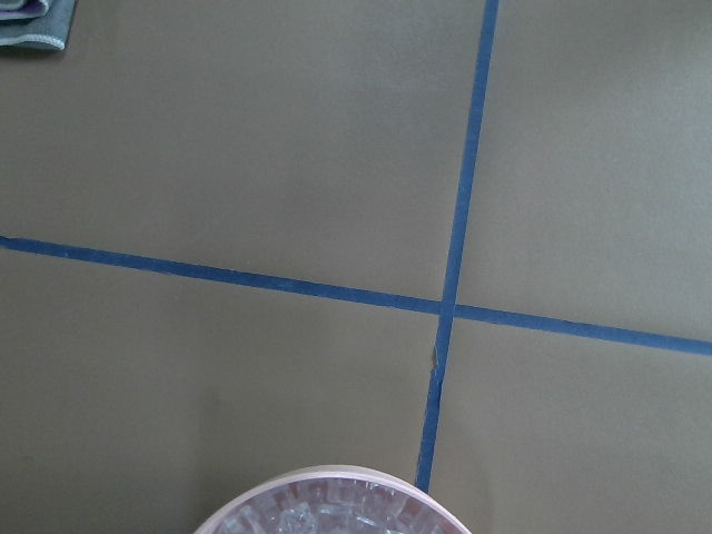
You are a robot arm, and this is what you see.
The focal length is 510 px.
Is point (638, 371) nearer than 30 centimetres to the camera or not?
No.
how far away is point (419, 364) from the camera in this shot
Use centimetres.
Point (419, 364) sits about 37.9 centimetres away.
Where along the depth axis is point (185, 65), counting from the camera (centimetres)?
Looks like 40.0 centimetres.
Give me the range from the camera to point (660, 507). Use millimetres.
About 369 millimetres.
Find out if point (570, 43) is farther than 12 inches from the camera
Yes.
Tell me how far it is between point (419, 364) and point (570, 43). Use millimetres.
Around 271 millimetres, point to point.
